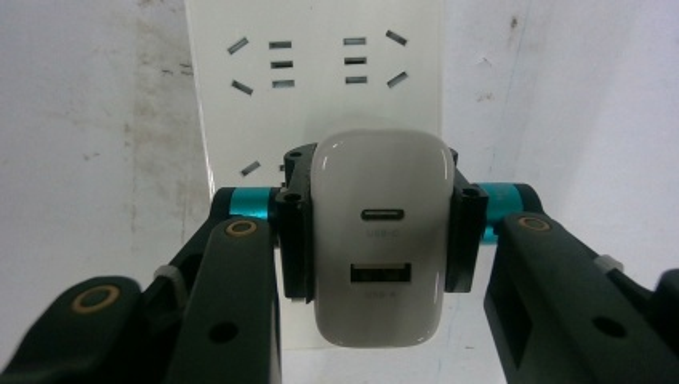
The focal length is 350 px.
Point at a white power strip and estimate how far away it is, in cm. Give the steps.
Pixel: (309, 64)
Edges: (199, 96), (441, 96)
Size in pixels = 441 − 199 = 242 px
Actual size ≈ 8.4 cm
Depth = focal length × actual size ÷ size in pixels = 350 × 8.4 ÷ 242 = 12.1 cm
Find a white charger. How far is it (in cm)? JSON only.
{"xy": [383, 172], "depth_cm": 8.6}
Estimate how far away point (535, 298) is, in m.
0.06
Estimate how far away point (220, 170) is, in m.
0.13
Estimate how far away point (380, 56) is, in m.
0.12
